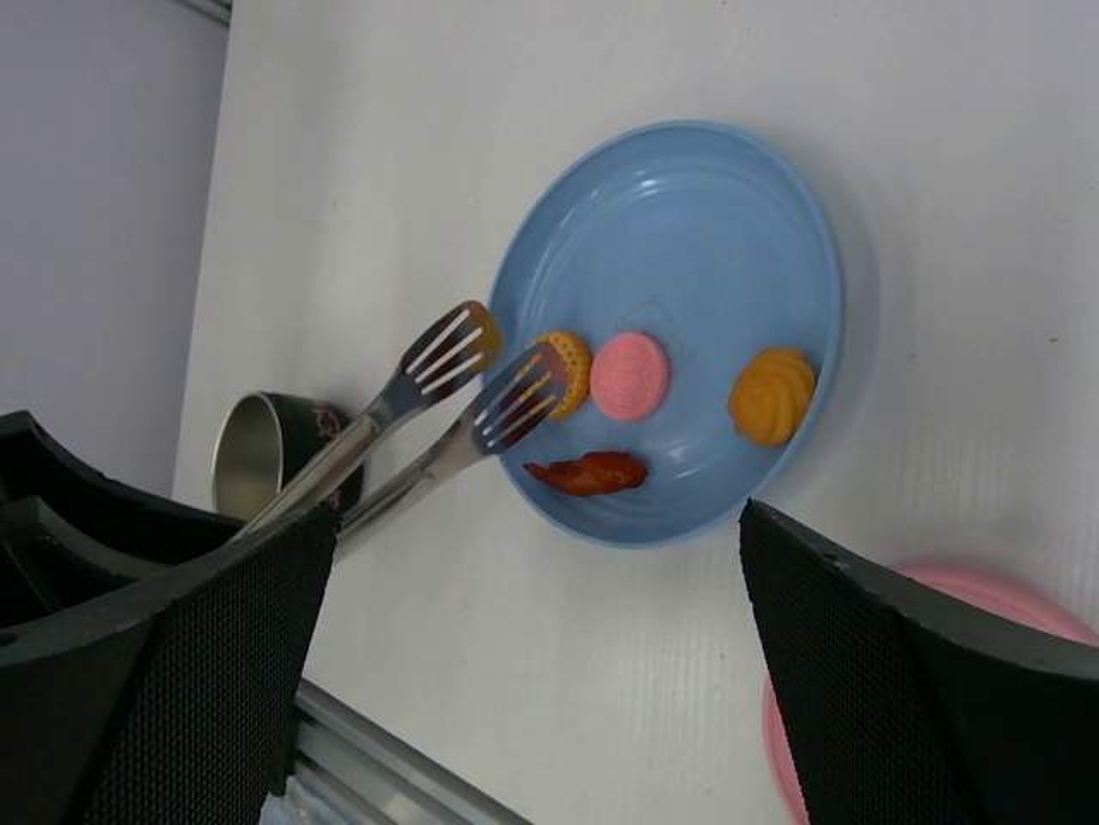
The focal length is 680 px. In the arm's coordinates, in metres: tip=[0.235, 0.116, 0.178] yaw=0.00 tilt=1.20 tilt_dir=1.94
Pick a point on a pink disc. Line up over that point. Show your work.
Pink disc: pixel (631, 361)
Going straight down, the gripper lands at: (819, 524)
Gap right in the image ≈ -0.081 m
Gap up in the image ≈ 0.080 m
Image right, in the arm's axes = (cos(yaw), sin(yaw)) = (cos(0.00), sin(0.00)) = (1.000, 0.000)
Image up, in the arm's axes = (-sin(yaw), cos(yaw)) = (0.000, 1.000)
Move = gap right * image right + gap up * image up = -0.081 * (1.000, 0.000) + 0.080 * (0.000, 1.000) = (-0.081, 0.080) m
New position = tip + move = (0.235, 0.116) + (-0.081, 0.080) = (0.154, 0.196) m
Length of the move = sqrt((-0.081)^2 + 0.080^2) = 0.114 m
Already lined up (within 0.02 m)? 0.114 >= 0.02, so no
